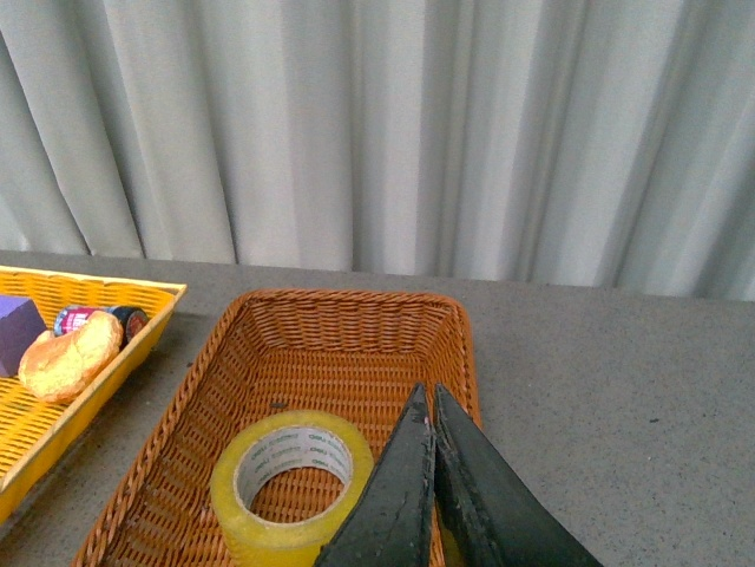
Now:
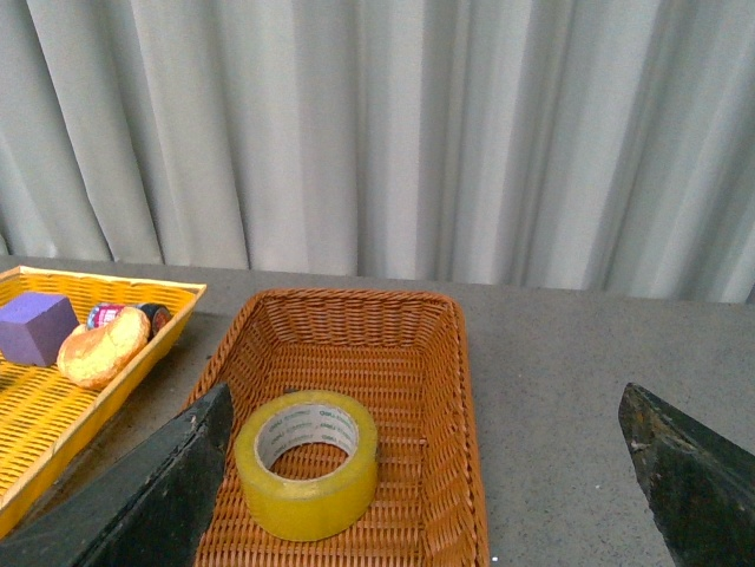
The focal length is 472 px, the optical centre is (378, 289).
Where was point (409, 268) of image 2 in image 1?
[409, 263]
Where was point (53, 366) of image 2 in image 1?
[15, 377]
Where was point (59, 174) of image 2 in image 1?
[26, 161]
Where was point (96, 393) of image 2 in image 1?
[63, 408]
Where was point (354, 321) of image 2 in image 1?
[348, 325]
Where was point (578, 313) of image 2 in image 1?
[590, 313]
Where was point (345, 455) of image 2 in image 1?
[338, 482]
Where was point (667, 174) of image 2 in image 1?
[689, 162]
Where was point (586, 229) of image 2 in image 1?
[600, 222]
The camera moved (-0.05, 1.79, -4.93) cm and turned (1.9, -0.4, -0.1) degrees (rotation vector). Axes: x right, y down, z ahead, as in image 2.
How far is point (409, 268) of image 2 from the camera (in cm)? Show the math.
Same point in image 1: (409, 263)
Lens distortion: small
With the camera's turn undone = (409, 263) rotated by (-1.9, 0.4, 0.1) degrees = (412, 279)
Parallax in y = 279 - 268 = 11 px
Pixels from centre = 279 - 289 = -10 px
Depth = (focal length · move down - pixels from centre · move ahead) / parallax = (472 · 1.79 - (-10) · (-4.93)) / 11 = (844.88 - 49.3) / 11 = 795.58 / 11 = 72.3 cm
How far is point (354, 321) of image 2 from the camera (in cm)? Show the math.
Same point in image 1: (348, 325)
Lens distortion: small
With the camera's turn undone = (348, 325) rotated by (-1.9, 0.4, 0.1) degrees = (351, 341)
Parallax in y = 341 - 321 = 20 px
Pixels from centre = 341 - 289 = 52 px
Depth = (focal length · move down - pixels from centre · move ahead) / parallax = (472 · 1.79 - 52 · (-4.93)) / 20 = (844.88 - (-256.36)) / 20 = 1101.24 / 20 = 55.1 cm
